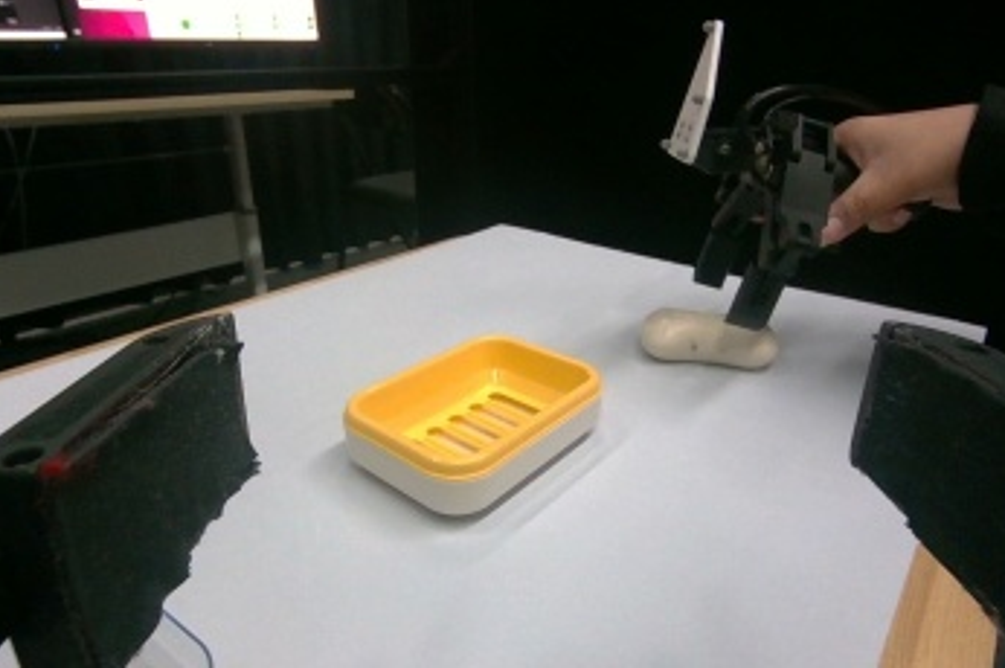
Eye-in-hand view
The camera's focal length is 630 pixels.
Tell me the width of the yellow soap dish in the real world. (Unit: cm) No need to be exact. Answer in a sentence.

The span of the yellow soap dish from edge to edge is 14 centimeters.

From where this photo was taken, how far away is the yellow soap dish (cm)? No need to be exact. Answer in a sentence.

The depth of the yellow soap dish is 36 centimeters.

